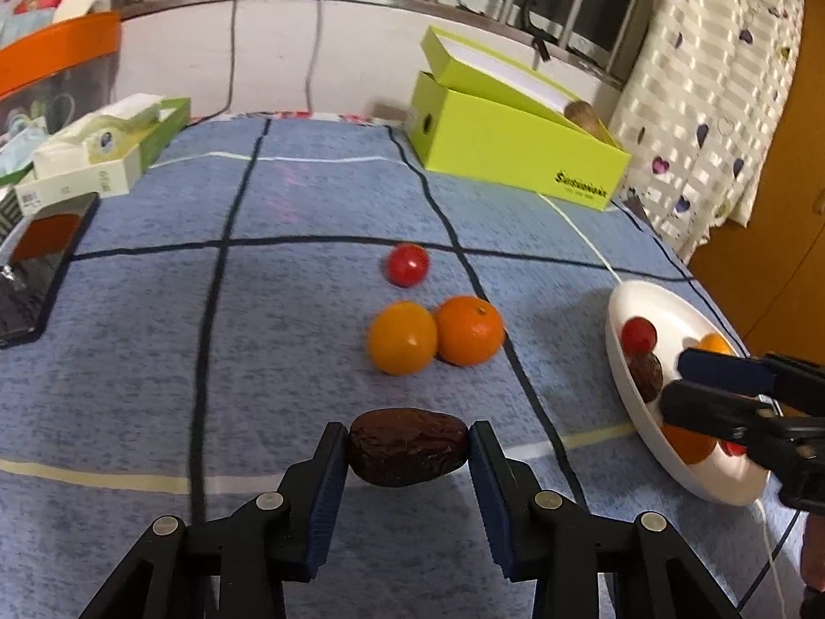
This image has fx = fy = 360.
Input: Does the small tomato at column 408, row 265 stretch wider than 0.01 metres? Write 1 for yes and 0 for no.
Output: 1
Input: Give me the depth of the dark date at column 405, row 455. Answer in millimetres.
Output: 106 millimetres.
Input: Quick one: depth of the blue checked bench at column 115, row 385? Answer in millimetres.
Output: 128 millimetres.
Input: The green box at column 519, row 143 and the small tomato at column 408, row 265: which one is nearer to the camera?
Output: The small tomato.
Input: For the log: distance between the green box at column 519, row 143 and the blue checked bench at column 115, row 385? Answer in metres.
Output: 0.414 metres.
